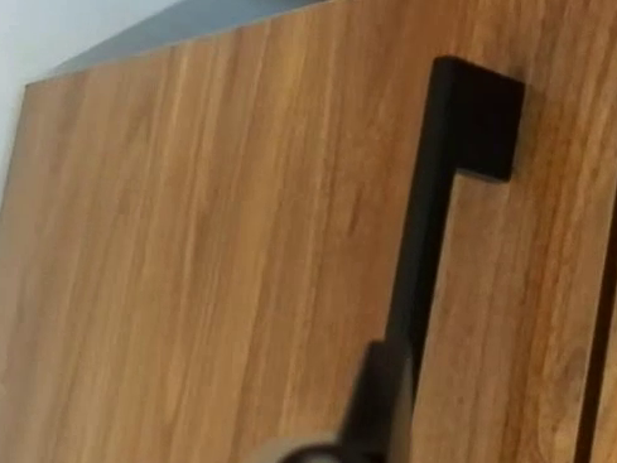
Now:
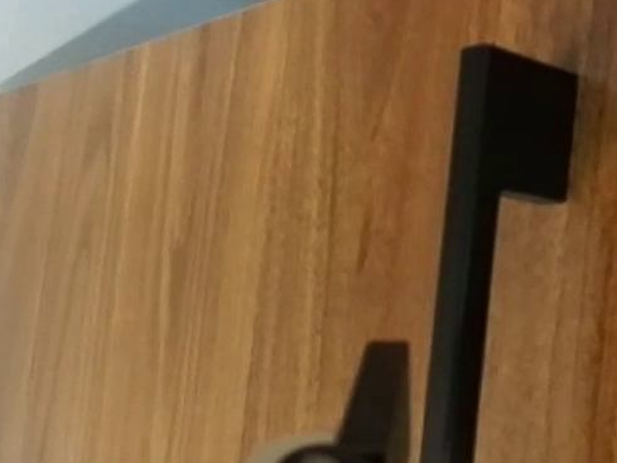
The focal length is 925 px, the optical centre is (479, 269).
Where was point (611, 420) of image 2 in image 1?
[528, 349]
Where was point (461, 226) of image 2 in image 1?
[422, 192]
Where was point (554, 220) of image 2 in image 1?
[500, 195]
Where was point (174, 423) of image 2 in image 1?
[189, 363]
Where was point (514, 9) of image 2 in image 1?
[483, 30]
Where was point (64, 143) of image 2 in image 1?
[110, 122]
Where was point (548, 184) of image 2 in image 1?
[498, 168]
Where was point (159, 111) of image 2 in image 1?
[195, 98]
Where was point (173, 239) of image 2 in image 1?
[199, 206]
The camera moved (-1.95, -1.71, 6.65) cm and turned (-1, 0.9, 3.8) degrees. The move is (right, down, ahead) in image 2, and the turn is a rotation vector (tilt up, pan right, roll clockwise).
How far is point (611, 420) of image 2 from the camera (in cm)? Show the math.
Same point in image 1: (528, 349)
Lens distortion: small
With the camera's turn undone = (528, 349) rotated by (1, -0.9, -3.8) degrees = (518, 330)
Disparity in x = 518 - 611 = -93 px
Pixels from centre = 518 - 479 = 39 px
Depth = (focal length × move right - pixels from centre × move ahead) / disparity = (925 × (-1.95) - 39 × 6.65) / (-93) = (-1803.75 - 259.35) / (-93) = -2063.1 / (-93) = 22.2 cm
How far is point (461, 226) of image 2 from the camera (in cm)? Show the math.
Same point in image 1: (422, 192)
Lens distortion: small
With the camera's turn undone = (422, 192) rotated by (1, -0.9, -3.8) degrees = (402, 180)
Disparity in x = 402 - 461 = -59 px
Pixels from centre = 402 - 479 = -77 px
Depth = (focal length × move right - pixels from centre × move ahead) / disparity = (925 × (-1.95) - (-77) × 6.65) / (-59) = (-1803.75 - (-512.05)) / (-59) = -1291.7 / (-59) = 21.9 cm
